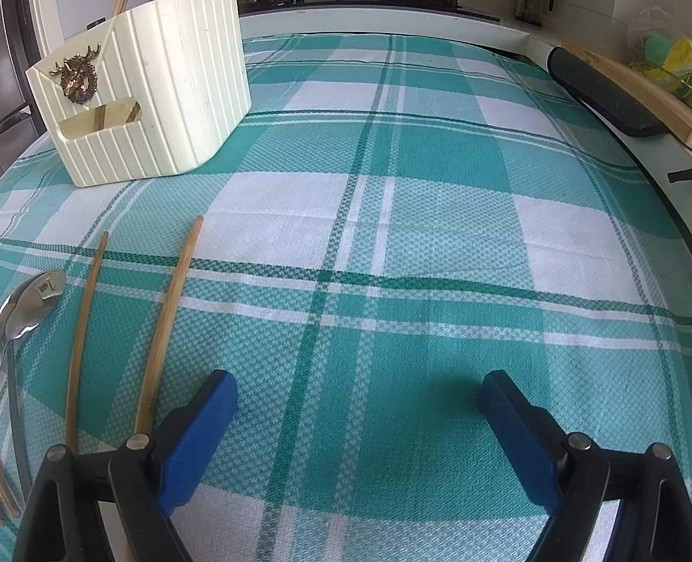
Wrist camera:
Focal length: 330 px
Please tell me the depth of the dark tray @ 603,97 as seen from the camera. Answer in inches. Roughly is fine. Reply in plain English.
The distance between the lens and the dark tray @ 603,97 is 9 inches.
What's the distance from my viewpoint to pixel 608,415? Answer in inches. Roughly is fine. Reply in plain English.
The distance between the lens and pixel 608,415 is 4 inches.
Let me know the depth of pixel 505,46. Answer in inches. Roughly is fine. Reply in plain English.
The camera is separated from pixel 505,46 by 17 inches.
